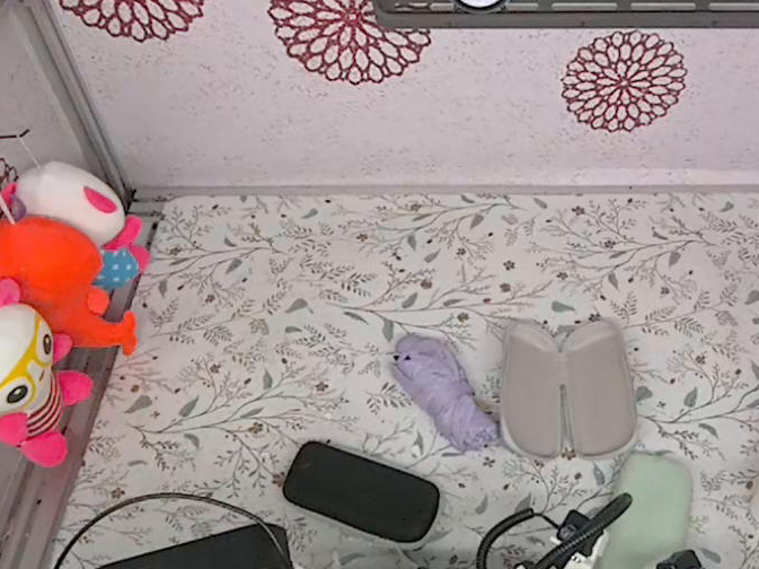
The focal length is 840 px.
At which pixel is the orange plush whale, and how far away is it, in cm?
(25, 259), 90.2 cm
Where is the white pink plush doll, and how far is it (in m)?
(60, 192), 0.955 m
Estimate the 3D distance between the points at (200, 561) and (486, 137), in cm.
83.7
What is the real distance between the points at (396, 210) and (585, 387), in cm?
39.8
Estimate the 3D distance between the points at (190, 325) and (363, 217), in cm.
28.4
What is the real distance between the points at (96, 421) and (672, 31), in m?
0.869
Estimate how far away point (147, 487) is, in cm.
94.8
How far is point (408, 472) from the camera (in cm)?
94.2
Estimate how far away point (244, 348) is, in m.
1.072
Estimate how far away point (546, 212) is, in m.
1.226
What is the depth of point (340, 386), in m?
1.036
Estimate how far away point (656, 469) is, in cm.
92.1
